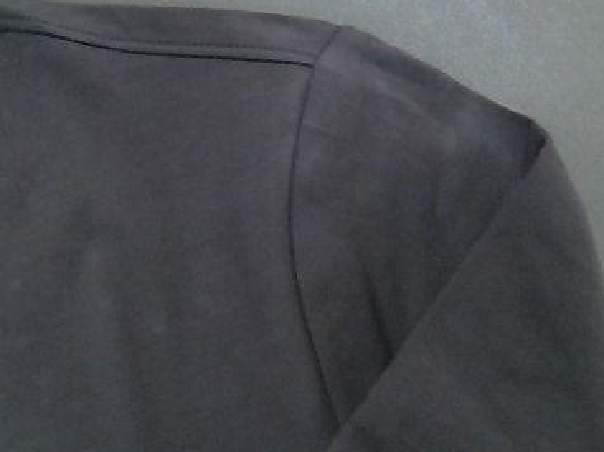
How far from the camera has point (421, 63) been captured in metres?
0.21

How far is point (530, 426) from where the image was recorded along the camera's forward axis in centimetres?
18.8

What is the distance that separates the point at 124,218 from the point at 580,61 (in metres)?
0.13

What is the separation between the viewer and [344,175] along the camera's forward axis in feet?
0.69

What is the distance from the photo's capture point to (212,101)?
219mm

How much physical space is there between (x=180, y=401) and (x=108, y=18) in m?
0.12

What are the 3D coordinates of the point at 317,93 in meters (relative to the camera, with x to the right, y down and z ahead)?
(0.004, -0.038, 0.215)

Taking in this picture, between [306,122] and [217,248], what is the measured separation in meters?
0.04

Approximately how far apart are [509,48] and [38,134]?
0.14m

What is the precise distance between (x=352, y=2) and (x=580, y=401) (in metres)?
0.12

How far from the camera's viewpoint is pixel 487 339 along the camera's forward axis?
0.19 meters

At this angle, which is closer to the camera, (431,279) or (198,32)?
(431,279)

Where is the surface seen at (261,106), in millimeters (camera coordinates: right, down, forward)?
(-12, -34, 217)

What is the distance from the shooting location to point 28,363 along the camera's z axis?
21.0 cm

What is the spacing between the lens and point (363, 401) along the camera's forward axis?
194 mm

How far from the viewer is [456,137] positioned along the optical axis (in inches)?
8.17

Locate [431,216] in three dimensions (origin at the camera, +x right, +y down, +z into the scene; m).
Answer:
(0.034, -0.002, 0.205)

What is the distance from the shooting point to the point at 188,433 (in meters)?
0.20

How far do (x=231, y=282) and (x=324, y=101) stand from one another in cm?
5.7
